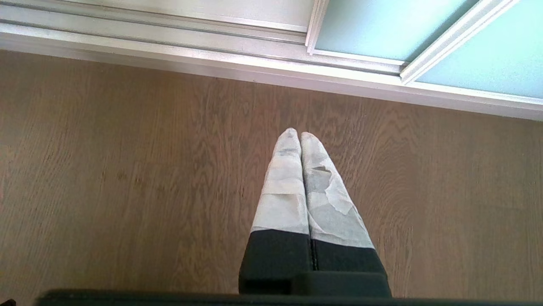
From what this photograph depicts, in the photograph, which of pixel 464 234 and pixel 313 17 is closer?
pixel 313 17

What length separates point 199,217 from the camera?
1.965ft

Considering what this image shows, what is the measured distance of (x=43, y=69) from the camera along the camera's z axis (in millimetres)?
627

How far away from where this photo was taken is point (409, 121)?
63.7 cm

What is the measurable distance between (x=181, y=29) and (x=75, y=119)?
31.8 cm

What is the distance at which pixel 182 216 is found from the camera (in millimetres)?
598

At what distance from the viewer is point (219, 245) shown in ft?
1.947

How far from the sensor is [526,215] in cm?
63.8

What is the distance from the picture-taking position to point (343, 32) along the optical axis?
1.576 ft

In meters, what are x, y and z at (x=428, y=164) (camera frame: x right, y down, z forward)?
(0.363, 0.023, 0.632)

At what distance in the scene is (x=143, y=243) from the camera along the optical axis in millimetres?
588

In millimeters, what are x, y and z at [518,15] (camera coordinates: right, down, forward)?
(306, -173, 337)

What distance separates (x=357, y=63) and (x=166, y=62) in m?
0.417

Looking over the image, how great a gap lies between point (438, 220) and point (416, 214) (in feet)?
0.173

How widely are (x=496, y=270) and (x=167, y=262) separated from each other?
74.3cm

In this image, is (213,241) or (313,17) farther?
(213,241)

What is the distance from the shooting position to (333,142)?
0.628 meters

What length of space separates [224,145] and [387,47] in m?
0.390

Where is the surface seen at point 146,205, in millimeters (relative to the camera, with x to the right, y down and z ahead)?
(-277, 112, 598)

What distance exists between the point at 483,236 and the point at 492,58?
418 millimetres

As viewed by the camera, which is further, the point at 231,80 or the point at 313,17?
the point at 231,80
